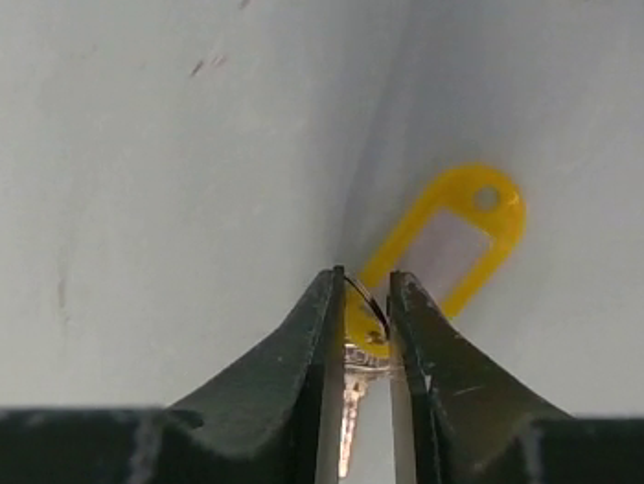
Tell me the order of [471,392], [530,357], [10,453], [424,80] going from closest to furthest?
[10,453] → [471,392] → [424,80] → [530,357]

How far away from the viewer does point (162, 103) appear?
0.476 feet

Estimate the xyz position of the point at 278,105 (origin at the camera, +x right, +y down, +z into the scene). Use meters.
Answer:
(-0.008, -0.027, 0.142)

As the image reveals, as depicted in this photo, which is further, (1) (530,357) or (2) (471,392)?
(1) (530,357)

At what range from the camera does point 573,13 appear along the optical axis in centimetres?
12.6

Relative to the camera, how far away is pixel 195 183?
15.2cm

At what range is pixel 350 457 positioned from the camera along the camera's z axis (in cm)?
18.0

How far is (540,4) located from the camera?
126 mm

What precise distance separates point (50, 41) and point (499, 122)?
0.293ft

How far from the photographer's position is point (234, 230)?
0.156 meters

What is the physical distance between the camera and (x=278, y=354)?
0.100 m

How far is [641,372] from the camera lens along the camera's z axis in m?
0.158

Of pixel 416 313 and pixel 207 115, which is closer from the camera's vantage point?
pixel 416 313

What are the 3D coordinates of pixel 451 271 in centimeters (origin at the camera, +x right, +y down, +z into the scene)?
(2.8, 0.6, 15.2)

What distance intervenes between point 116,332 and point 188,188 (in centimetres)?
4.2

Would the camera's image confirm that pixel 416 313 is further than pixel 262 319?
No

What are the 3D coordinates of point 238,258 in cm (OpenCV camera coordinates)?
(-1.8, 0.3, 15.9)

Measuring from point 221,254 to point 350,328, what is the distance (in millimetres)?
33

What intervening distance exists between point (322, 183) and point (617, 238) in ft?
0.203

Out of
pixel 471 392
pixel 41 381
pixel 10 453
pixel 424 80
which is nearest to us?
pixel 10 453

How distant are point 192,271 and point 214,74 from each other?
4.5cm

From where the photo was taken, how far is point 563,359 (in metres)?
0.159
